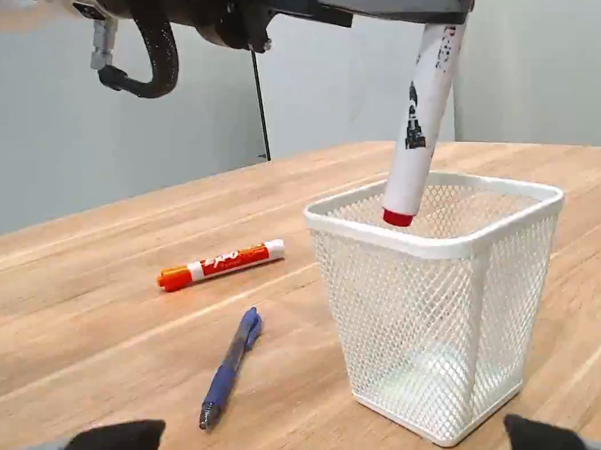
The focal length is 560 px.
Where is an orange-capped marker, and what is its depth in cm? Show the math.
Location: (221, 264)
Opposite edges: (157, 283), (283, 250)
Size in the image = sqrt((283 - 157)^2 + (283 - 250)^2) = 130 px
Physical size: about 12.0 cm
Distance from the camera = focal length * physical size / size in the image = 560 * 12.0 / 130 = 51.7 cm
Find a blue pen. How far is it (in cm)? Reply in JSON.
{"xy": [233, 365], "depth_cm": 34.2}
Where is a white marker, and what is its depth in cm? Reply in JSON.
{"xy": [432, 92], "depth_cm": 23.7}
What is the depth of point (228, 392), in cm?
32.0
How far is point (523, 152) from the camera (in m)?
0.894
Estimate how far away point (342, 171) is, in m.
0.888
